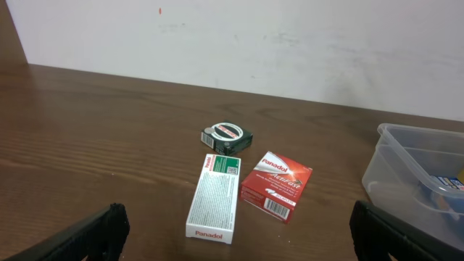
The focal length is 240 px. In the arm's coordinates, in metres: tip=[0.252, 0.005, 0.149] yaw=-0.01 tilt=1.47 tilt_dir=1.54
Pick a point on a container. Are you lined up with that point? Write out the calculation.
Container: at (419, 152)
Where the gripper would land if it went straight down: below the picture
Error right in the picture ~ 0.284 m
Error up in the picture ~ 0.206 m
Picture right, in the arm's axes = (cos(yaw), sin(yaw)) = (cos(-0.01), sin(-0.01)) = (1.000, -0.010)
Picture up, in the arm's axes = (-sin(yaw), cos(yaw)) = (0.010, 1.000)
Move = error right * picture right + error up * picture up = 0.284 * (1.000, -0.010) + 0.206 * (0.010, 1.000) = (0.286, 0.203) m
Goal = tip + move = (0.252, 0.005) + (0.286, 0.203) = (0.538, 0.208) m
Length of the move = sqrt(0.286**2 + 0.203**2) = 0.351 m
Lined up (within 0.02 m)? 0.351 >= 0.02, so no
